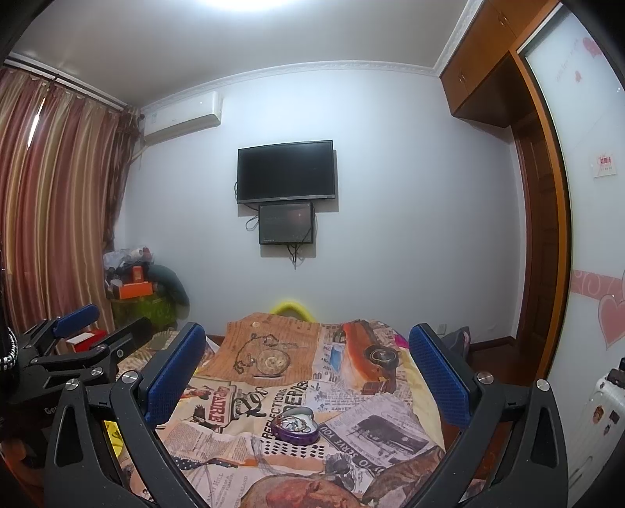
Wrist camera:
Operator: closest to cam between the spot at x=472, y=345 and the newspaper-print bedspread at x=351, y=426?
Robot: newspaper-print bedspread at x=351, y=426
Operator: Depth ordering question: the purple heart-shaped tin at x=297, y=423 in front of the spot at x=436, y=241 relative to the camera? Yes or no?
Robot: yes
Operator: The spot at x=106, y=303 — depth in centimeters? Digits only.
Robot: 146
